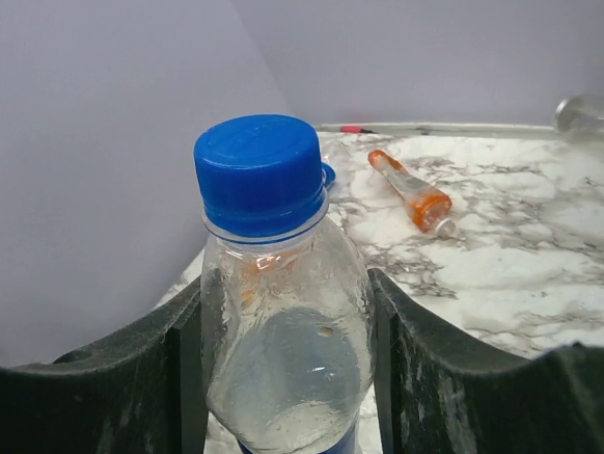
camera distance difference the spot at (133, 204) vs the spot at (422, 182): 136mm
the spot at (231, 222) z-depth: 98mm
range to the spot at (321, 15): 783mm
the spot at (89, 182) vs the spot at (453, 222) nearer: the spot at (453, 222)
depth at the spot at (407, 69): 760mm
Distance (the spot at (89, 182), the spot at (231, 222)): 755mm
